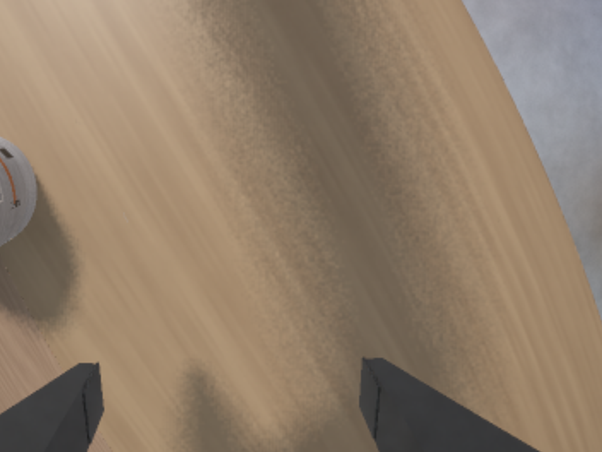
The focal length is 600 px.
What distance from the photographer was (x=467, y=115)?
27.1 centimetres

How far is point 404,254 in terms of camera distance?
0.280m

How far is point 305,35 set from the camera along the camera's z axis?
0.255 m

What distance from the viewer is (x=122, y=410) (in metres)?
0.278

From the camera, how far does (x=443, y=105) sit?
269 mm

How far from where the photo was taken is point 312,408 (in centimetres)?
29.0
